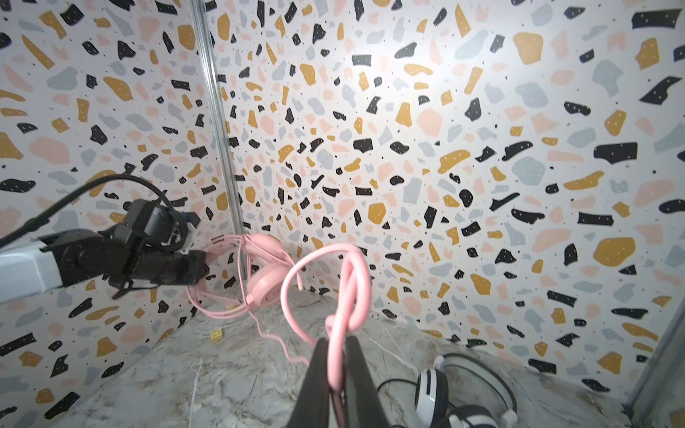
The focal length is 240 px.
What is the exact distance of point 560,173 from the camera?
49.1 cm

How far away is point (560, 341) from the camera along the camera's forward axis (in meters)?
0.581

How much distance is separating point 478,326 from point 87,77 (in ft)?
3.804

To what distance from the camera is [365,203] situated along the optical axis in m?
0.716

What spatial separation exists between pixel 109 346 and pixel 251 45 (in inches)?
35.55

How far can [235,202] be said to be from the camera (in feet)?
3.124

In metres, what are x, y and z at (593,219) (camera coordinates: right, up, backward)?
(0.520, -0.016, -0.487)

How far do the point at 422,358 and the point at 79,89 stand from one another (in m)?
1.060

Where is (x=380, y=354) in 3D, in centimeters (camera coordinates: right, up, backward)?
(12.1, -36.9, -66.4)

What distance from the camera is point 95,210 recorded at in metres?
0.617

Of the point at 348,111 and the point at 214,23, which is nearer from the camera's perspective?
the point at 348,111

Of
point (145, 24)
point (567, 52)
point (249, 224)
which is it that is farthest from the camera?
point (249, 224)

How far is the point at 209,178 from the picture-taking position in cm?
86.9

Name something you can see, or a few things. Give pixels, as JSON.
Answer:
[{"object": "pink cord", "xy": [346, 293]}]

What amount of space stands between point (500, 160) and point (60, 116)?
997 mm

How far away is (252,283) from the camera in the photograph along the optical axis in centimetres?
51.6

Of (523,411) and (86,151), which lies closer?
(523,411)

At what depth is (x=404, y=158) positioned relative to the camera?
62.6 centimetres
